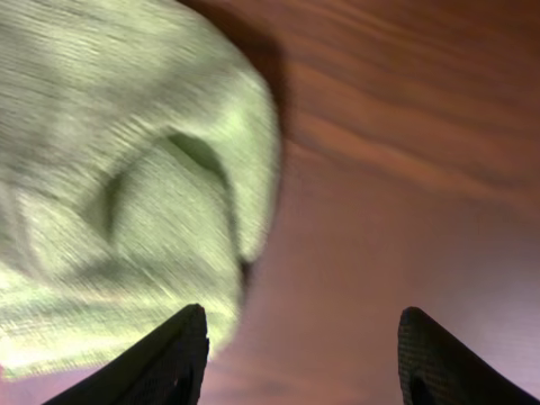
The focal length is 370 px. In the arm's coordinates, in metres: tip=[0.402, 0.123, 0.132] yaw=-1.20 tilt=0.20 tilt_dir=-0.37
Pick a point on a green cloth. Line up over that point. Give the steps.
Green cloth: pixel (113, 144)
Going straight down, the gripper lands at: (271, 199)
Error right in the image ≈ -0.085 m
Error up in the image ≈ 0.034 m
Image right, in the arm's axes = (cos(yaw), sin(yaw)) = (cos(-1.20), sin(-1.20)) = (0.362, -0.932)
Image up, in the arm's axes = (-sin(yaw), cos(yaw)) = (0.932, 0.362)
Move = error right × image right + error up × image up = -0.085 × (0.362, -0.932) + 0.034 × (0.932, 0.362) = (0.001, 0.092) m
New position = tip + move = (0.402, 0.123) + (0.001, 0.092) = (0.403, 0.215) m
Length of the move = √(0.001² + 0.092²) = 0.092 m
Lined up to begin with (within 0.02 m)? 0.092 ≥ 0.02, so no
